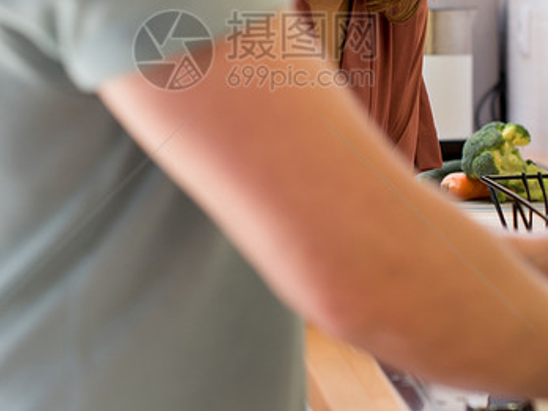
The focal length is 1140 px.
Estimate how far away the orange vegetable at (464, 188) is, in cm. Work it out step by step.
Edges: (442, 179), (489, 197)
Actual span ≈ 7.1 cm
Span in pixels = √((489 − 442)² + (197 − 179)²) = 50 px
Distance = focal length × actual span / span in pixels = 1140 × 7.1 / 50 = 161.9 cm
